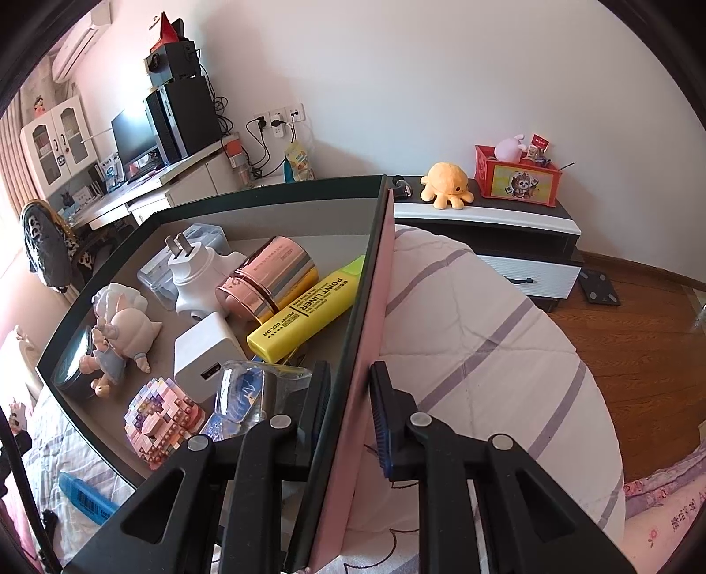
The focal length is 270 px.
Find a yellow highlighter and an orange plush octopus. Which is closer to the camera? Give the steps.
Yellow highlighter: at (332, 296), depth: about 15.3 cm
Orange plush octopus: at (445, 182), depth: about 81.6 cm
Comparison: 15.3 < 81.6
Closer: yellow highlighter
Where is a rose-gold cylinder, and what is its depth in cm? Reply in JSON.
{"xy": [280, 270], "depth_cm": 15.3}
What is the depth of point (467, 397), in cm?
12.3
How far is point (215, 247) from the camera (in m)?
0.23
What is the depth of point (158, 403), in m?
0.12
